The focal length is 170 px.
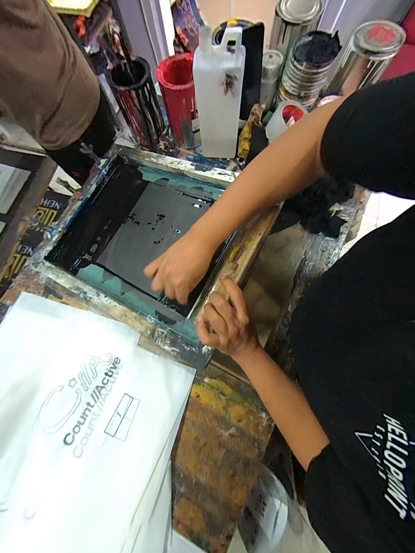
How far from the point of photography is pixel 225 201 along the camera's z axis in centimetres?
28.2

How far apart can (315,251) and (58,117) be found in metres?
0.781

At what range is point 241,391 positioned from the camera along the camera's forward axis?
39.0cm

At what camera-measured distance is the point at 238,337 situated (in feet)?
0.939

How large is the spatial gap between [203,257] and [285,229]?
29.8 centimetres

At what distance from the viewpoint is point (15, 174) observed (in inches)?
38.30

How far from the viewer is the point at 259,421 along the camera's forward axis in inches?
14.80

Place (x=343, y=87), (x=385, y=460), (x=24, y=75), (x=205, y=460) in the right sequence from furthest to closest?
1. (x=343, y=87)
2. (x=24, y=75)
3. (x=205, y=460)
4. (x=385, y=460)

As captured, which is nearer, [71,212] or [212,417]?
[212,417]

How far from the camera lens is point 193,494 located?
0.353 meters

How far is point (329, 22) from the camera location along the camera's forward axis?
1.377 m

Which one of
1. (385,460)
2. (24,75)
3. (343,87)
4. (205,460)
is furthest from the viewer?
(343,87)

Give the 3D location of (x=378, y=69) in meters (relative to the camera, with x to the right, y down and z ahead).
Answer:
(0.400, -0.485, 0.408)

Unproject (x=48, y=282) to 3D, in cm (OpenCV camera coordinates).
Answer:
(-43.3, 1.5, 47.3)

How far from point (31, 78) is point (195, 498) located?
992 millimetres

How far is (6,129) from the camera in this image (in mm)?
989

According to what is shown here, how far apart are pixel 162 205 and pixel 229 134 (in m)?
0.239

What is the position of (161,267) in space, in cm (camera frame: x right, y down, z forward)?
(-8.1, -1.6, 30.5)

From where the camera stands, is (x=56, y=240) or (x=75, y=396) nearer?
(x=75, y=396)

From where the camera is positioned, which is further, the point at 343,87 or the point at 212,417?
the point at 343,87

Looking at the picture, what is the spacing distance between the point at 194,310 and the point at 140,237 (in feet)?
0.787

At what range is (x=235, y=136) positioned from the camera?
0.435m

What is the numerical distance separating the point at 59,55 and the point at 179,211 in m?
0.452
